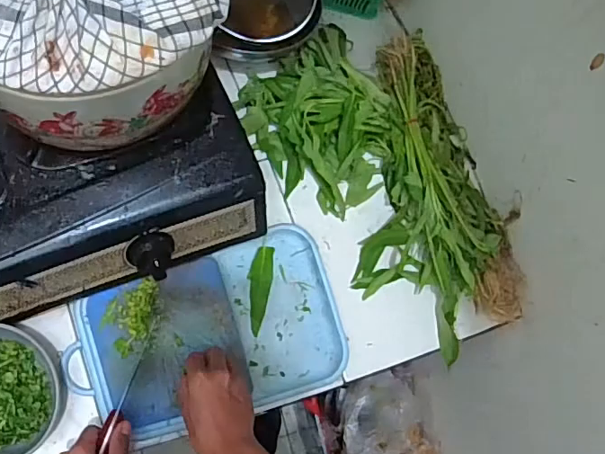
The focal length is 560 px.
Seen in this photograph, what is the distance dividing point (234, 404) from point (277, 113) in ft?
1.254

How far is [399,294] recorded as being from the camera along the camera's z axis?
730 mm

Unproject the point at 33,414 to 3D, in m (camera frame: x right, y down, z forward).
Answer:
(-0.301, 0.213, 0.548)

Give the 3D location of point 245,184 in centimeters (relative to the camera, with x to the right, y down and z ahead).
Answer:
(-6.2, -4.6, 60.8)

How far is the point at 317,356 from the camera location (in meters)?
0.677

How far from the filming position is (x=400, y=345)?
71.9cm

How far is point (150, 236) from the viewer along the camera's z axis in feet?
1.913

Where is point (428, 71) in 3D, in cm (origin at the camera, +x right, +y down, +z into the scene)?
(20.8, -24.0, 82.9)

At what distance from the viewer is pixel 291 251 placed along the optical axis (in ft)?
2.313

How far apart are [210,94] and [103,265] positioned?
0.743 feet

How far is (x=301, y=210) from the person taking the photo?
28.68 inches

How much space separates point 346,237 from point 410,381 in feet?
1.796

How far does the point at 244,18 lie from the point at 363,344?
0.468 m

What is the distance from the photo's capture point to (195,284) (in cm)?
64.5

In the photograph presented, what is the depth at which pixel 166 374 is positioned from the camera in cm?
61.1

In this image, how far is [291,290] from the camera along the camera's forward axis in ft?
2.276
